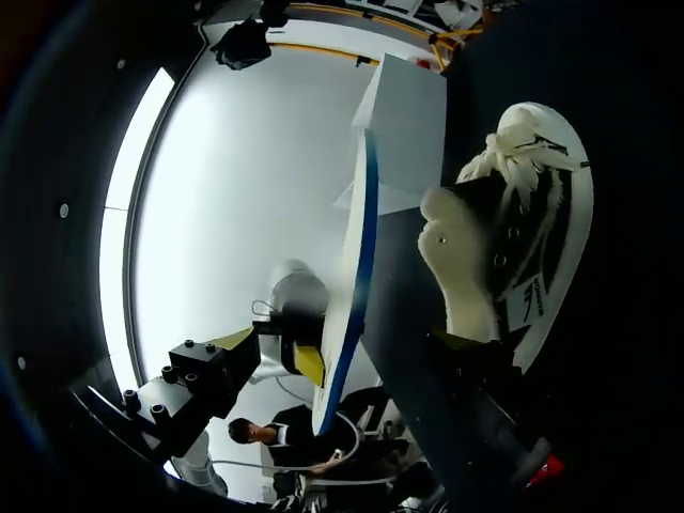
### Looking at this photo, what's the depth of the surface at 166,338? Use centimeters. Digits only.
139

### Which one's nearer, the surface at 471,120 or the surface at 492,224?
surface at 492,224

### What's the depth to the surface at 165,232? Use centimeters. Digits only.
137

